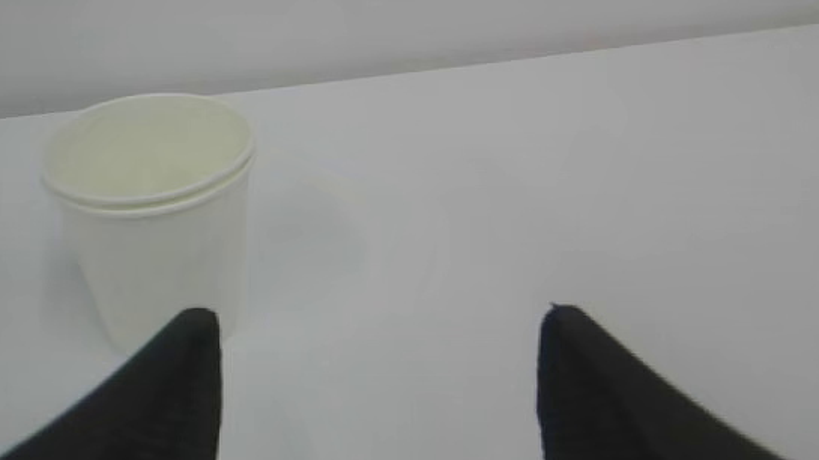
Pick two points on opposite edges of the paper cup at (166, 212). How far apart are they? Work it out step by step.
Real size ≈ 6.4 cm
Opposite edges: (70, 242), (247, 188)
Size in the image = √((247 - 70)² + (242 - 188)²) = 185 px
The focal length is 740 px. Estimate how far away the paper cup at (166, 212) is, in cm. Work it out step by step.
Distance from the camera = focal length × real size / size in the image = 740 × 6.4 / 185 = 25.6 cm
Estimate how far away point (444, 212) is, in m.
0.38
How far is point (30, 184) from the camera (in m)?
0.39
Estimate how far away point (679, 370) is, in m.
0.29
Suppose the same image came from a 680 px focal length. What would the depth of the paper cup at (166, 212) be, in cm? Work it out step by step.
Distance from the camera = focal length × real size / size in the image = 680 × 6.4 / 185 = 23.5 cm
